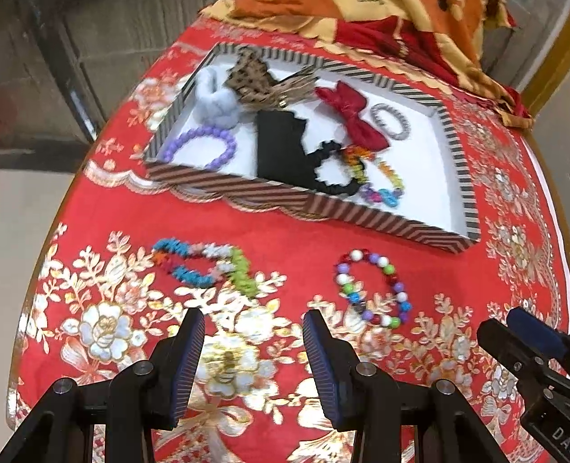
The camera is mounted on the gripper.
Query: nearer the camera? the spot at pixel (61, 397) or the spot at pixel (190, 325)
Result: spot at pixel (61, 397)
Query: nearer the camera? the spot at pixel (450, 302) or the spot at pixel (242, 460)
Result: spot at pixel (242, 460)
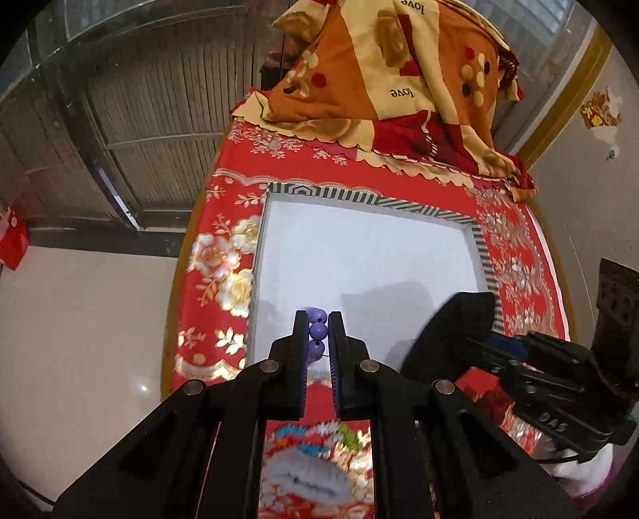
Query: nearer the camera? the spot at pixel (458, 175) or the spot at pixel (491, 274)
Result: spot at pixel (491, 274)
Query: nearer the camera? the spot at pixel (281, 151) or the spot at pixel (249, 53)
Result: spot at pixel (281, 151)
